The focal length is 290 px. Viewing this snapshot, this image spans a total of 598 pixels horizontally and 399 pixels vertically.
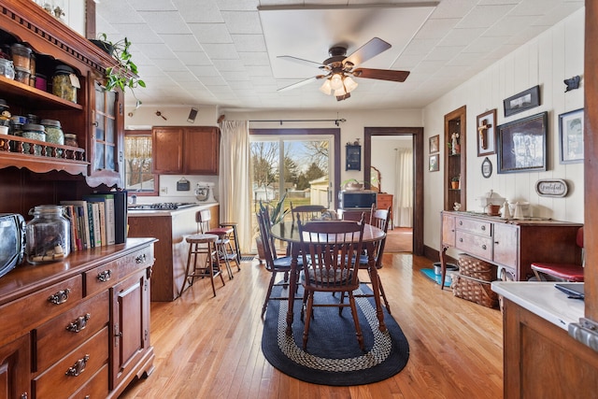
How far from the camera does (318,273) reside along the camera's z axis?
2338mm

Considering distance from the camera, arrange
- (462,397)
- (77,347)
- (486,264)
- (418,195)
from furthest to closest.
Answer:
(418,195)
(486,264)
(462,397)
(77,347)

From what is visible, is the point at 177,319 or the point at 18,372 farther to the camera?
the point at 177,319

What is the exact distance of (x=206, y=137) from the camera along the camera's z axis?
489 cm

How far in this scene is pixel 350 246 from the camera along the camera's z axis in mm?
2092

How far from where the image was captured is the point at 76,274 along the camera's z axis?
4.11 feet

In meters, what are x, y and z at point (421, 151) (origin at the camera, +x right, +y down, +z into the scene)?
(2.12, -0.82, 5.08)

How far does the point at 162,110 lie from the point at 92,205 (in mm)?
3789

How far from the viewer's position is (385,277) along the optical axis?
12.7 feet

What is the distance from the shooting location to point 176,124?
4.91m

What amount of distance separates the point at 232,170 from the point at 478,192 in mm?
3660

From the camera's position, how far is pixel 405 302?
300 cm

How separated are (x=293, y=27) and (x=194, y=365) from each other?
8.77 ft

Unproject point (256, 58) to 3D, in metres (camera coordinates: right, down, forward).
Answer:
(-0.45, -1.51, 3.15)

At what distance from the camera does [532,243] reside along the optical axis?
7.71 ft

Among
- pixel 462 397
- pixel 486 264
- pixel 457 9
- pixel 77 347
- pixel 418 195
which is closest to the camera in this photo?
pixel 77 347

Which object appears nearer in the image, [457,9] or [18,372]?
[18,372]

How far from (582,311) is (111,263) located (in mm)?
1836

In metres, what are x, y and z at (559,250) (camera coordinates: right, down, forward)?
(2.07, 0.41, 2.35)

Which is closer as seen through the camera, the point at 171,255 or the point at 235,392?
the point at 235,392

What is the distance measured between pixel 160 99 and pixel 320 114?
262 centimetres

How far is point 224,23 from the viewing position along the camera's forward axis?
2484 millimetres

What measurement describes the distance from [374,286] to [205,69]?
2996 millimetres
